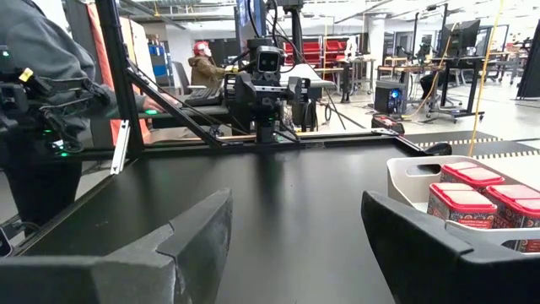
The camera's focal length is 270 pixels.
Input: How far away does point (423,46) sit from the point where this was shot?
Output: 4.19 m
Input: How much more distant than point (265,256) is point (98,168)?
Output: 0.40 m
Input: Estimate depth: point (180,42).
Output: 4.16 m
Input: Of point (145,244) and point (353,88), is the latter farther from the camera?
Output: yes
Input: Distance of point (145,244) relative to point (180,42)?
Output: 4.63 m
